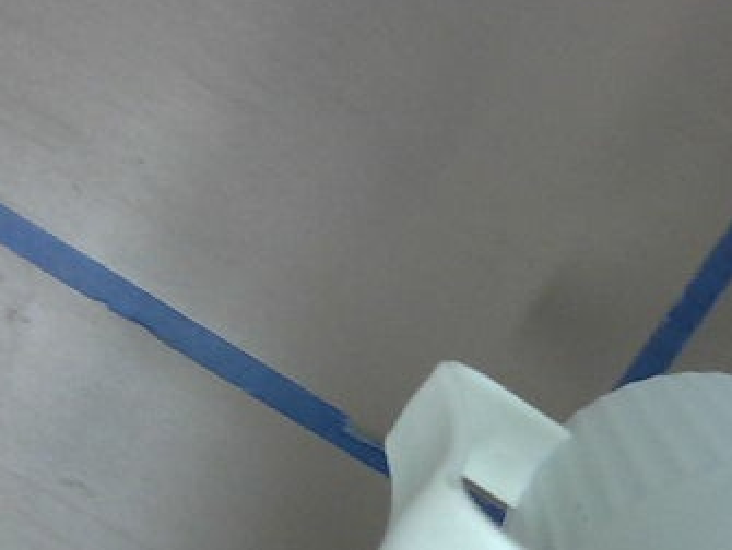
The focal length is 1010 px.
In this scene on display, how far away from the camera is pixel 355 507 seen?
293 millimetres

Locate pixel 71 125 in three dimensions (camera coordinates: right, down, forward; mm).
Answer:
(-79, -40, 283)

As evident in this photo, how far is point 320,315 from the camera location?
0.941 ft

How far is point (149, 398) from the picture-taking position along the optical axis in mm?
291

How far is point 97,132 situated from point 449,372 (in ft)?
0.458

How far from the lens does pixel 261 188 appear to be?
28.3 centimetres

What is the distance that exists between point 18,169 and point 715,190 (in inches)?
7.52

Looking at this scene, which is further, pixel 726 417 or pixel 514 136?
pixel 514 136

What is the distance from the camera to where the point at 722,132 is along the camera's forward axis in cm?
27.7

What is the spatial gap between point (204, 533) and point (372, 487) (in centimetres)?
5.1

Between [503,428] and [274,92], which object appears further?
[274,92]

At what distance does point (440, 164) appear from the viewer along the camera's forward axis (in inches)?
11.06

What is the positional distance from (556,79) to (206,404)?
0.133 meters

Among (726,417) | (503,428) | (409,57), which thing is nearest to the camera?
(726,417)

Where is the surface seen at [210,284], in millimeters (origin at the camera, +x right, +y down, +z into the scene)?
(-43, 3, 287)

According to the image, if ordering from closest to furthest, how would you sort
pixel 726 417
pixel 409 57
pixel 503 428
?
pixel 726 417 < pixel 503 428 < pixel 409 57

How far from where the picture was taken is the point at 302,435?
29.1cm

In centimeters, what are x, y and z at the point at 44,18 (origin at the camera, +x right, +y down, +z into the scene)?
(-8.4, -6.7, 28.0)

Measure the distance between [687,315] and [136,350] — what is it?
156 mm

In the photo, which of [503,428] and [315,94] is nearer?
[503,428]

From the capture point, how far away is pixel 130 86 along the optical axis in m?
0.281

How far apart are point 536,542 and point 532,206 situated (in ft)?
0.491

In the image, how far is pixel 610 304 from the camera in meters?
0.284
